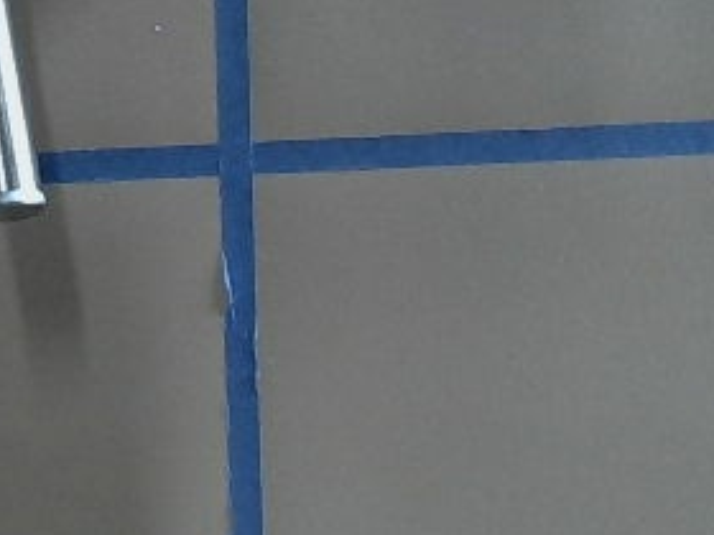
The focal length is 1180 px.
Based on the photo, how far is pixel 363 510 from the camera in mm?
356

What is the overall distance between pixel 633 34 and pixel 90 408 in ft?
0.647

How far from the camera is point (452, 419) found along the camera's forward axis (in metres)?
0.358

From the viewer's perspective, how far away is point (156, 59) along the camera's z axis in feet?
1.170

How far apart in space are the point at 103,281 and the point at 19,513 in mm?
76

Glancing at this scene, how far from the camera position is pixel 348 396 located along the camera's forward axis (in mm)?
357

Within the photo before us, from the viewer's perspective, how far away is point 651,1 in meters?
0.365

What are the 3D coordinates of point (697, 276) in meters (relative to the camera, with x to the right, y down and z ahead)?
(0.099, 0.003, 0.364)

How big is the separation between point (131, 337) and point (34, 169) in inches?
2.81

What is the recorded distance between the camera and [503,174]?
0.362 metres

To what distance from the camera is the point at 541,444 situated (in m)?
0.360

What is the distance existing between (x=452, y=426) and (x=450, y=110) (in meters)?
0.095

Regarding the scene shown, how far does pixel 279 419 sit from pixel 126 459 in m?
0.048

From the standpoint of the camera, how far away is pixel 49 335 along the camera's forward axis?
353 millimetres

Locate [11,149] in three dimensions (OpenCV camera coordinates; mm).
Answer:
(-90, -31, 299)

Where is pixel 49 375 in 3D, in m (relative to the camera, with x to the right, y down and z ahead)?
(-0.094, 0.033, 0.352)

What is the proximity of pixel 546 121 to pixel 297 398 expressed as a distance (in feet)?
0.365

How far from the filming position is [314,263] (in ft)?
1.173
